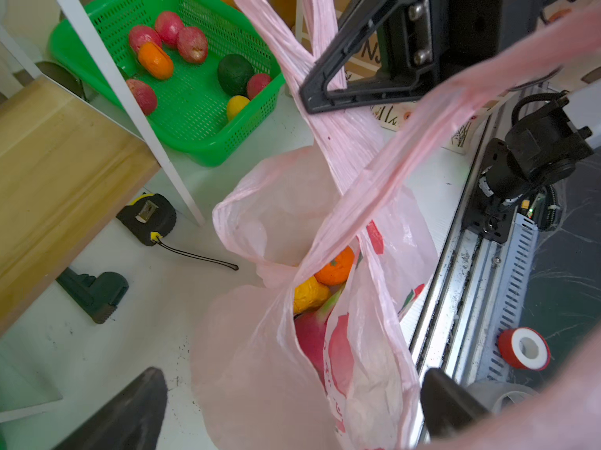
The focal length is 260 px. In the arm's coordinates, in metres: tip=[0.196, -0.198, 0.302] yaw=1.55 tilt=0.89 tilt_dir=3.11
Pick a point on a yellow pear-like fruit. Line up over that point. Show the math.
Yellow pear-like fruit: pixel (308, 294)
Spot straight below the gripper: (289, 368)
Offset right in the image ≈ 0.025 m
Offset up in the image ≈ 0.083 m
Image right, in the arm's axes = (cos(yaw), sin(yaw)) = (cos(1.55), sin(1.55)) = (0.021, 1.000)
Image up, in the arm's axes = (-sin(yaw), cos(yaw)) = (-1.000, 0.021)
Move = offset right · image right + offset up · image up = 0.025 · (0.021, 1.000) + 0.083 · (-1.000, 0.021) = (-0.082, 0.027) m
Goal = tip + move = (0.196, -0.198) + (-0.082, 0.027) = (0.114, -0.171) m
Distance to move = √((-0.082)² + 0.027²) = 0.086 m
Lined up before moving (within 0.02 m)? 0.086 ≥ 0.02, so no
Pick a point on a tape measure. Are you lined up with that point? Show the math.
Tape measure: pixel (147, 219)
Spot straight below the gripper: (289, 368)
Offset right in the image ≈ -0.214 m
Offset up in the image ≈ 0.193 m
Image right, in the arm's axes = (cos(yaw), sin(yaw)) = (cos(1.55), sin(1.55)) = (0.021, 1.000)
Image up, in the arm's axes = (-sin(yaw), cos(yaw)) = (-1.000, 0.021)
Move = offset right · image right + offset up · image up = -0.214 · (0.021, 1.000) + 0.193 · (-1.000, 0.021) = (-0.197, -0.210) m
Goal = tip + move = (0.196, -0.198) + (-0.197, -0.210) = (-0.001, -0.408) m
Distance to move = √((-0.197)² + (-0.210)²) = 0.288 m
Lined up (within 0.02 m)? 0.288 ≥ 0.02, so no
